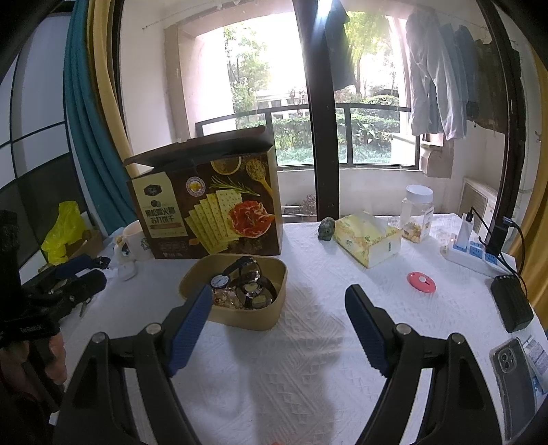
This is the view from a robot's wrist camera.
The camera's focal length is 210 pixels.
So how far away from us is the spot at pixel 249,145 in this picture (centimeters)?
The camera is 36.8 cm from the spot at pixel 249,145.

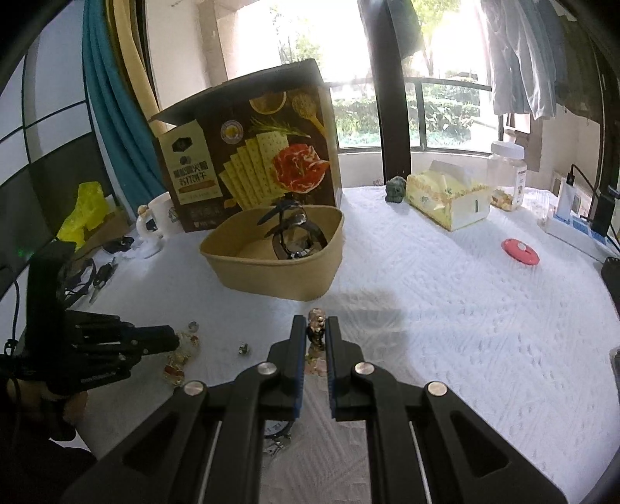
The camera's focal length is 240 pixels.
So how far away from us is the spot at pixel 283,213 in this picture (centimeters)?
The camera is 26.3 cm from the spot at pixel 283,213.

